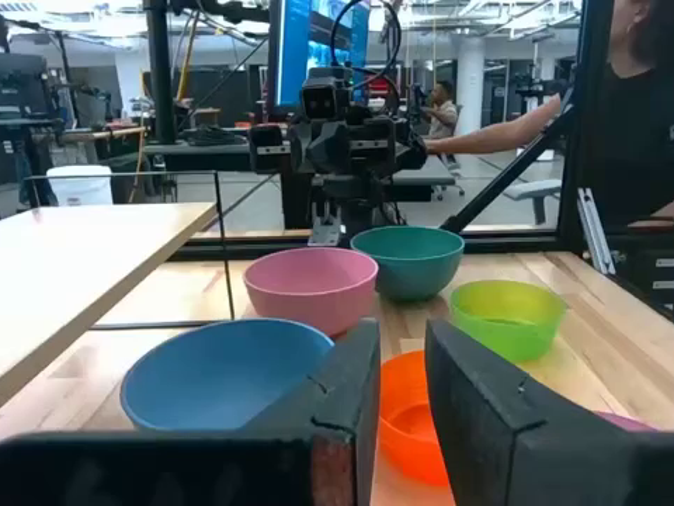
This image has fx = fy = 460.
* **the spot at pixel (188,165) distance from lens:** 47.6 in
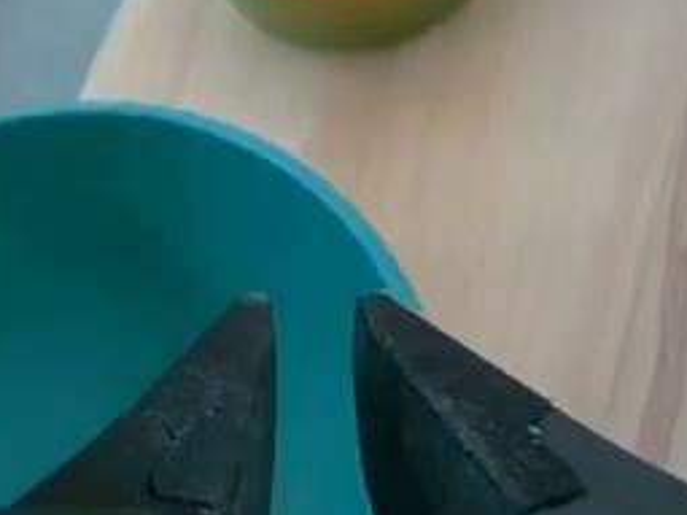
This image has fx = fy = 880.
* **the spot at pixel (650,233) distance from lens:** 10.0 in
